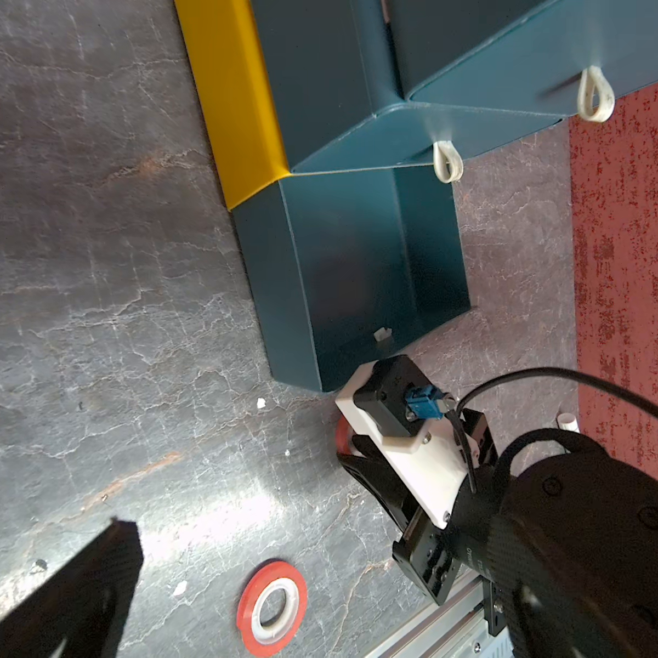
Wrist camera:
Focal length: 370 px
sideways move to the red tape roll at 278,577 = Left by 2.7 cm.
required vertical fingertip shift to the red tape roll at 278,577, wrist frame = Down by 18.1 cm.
